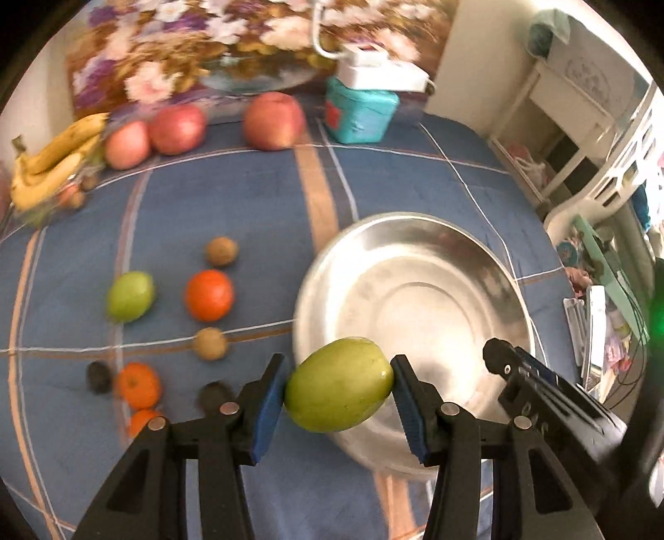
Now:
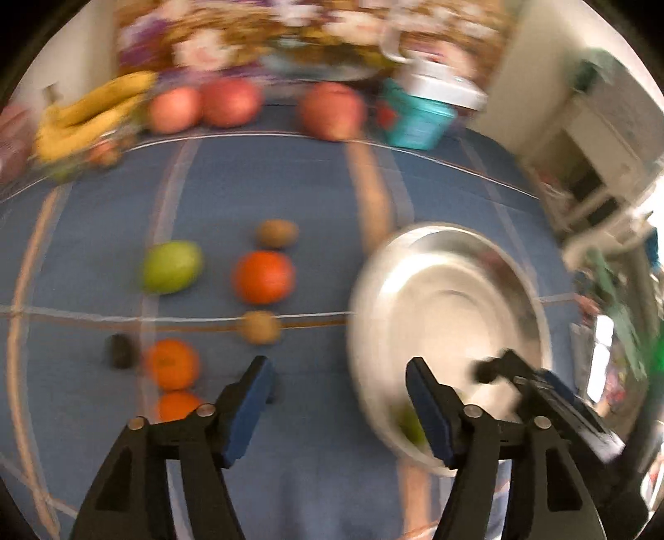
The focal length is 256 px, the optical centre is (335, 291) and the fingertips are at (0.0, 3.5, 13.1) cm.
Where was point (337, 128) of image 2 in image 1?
[281, 136]
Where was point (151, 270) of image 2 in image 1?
[113, 301]
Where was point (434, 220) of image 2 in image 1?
[388, 212]
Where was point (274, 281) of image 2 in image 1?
[221, 297]
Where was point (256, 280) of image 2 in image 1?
[205, 298]
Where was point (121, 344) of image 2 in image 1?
[100, 371]
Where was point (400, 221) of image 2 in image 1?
[351, 218]
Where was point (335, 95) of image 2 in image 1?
[274, 104]
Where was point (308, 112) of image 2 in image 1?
[251, 126]
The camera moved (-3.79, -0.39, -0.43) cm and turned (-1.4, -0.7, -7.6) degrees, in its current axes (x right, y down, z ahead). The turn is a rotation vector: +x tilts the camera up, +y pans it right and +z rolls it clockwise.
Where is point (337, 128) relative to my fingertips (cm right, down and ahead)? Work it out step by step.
Same point in image 1: (281, 136)
Lens distortion: too large to triangulate
Estimated depth ≈ 24.5 cm
Right of the camera ≈ 0.2 cm
Down from the camera ≈ -18.3 cm
From the fingertips = (right, down, depth) − fingertips = (0.2, -18.3, 24.5) − (0.0, 3.5, 13.1) = (0.2, -21.8, 11.4) cm
Would the fingertips close on that exact spot? no
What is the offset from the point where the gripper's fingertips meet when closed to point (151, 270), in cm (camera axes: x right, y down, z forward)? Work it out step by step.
Same point in image 1: (113, 301)
Lens distortion: too large to triangulate
Estimated depth ≈ 14.7 cm
Right of the camera ≈ -13.1 cm
Down from the camera ≈ -1.5 cm
From the fingertips = (right, down, depth) − fingertips = (-13.1, -1.5, 14.7) − (0.0, 3.5, 13.1) = (-13.1, -5.0, 1.6) cm
Would the fingertips close on that exact spot? no
